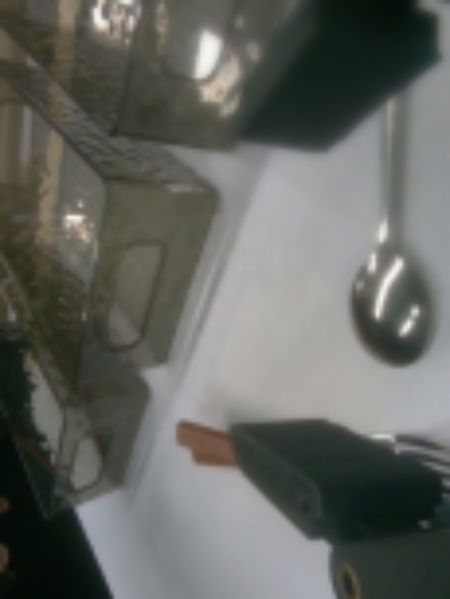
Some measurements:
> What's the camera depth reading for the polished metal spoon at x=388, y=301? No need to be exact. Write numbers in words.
Seven inches.
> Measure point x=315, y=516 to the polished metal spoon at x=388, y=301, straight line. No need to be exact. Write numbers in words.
Six inches.
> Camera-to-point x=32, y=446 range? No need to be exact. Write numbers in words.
Seventeen inches.
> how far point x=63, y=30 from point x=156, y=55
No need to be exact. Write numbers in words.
Ten inches.
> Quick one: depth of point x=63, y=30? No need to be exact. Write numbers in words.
Fifteen inches.
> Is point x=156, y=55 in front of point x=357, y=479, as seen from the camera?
No.
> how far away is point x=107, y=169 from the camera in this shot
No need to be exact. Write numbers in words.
Nine inches.
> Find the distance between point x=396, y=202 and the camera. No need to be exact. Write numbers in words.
Seven inches.
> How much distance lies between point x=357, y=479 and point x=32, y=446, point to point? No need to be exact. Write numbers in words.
Eighteen inches.
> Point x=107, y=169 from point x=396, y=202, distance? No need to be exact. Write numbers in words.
Six inches.
